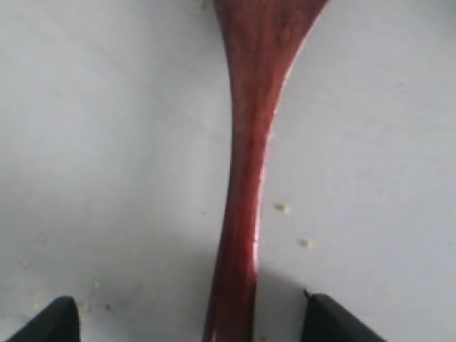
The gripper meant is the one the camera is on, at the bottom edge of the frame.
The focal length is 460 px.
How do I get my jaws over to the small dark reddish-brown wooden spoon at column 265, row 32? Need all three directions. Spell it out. Right by two centimetres / up by seven centimetres / forward by one centimetre
